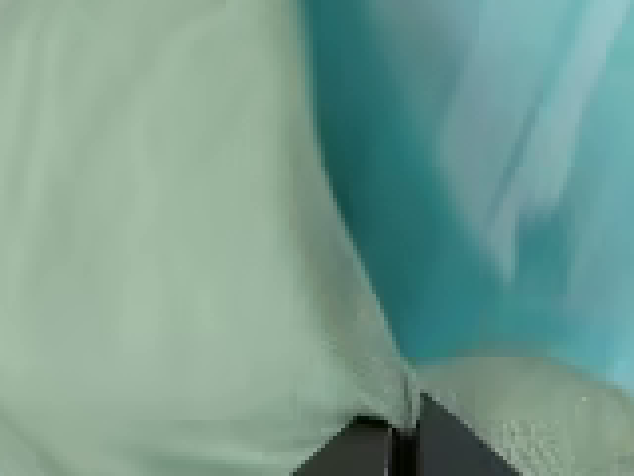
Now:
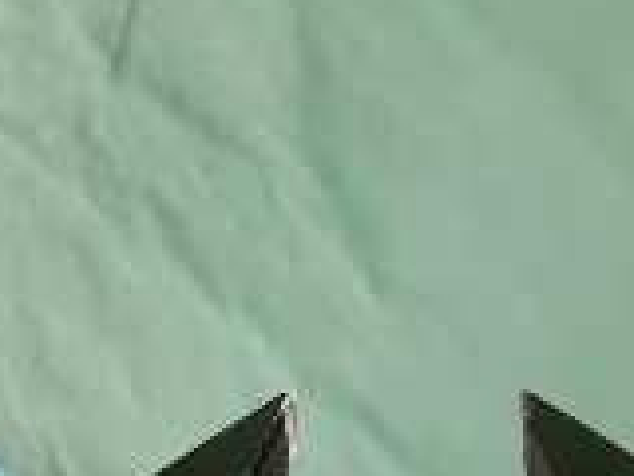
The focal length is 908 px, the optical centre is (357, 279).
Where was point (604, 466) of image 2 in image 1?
on the gripper
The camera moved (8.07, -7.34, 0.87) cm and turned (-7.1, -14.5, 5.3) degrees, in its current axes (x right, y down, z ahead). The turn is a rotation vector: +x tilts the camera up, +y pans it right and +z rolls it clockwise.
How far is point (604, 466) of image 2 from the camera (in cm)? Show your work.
Match in image 1: it moves with the camera, so can't triangulate
Depth ~ 13.2 cm
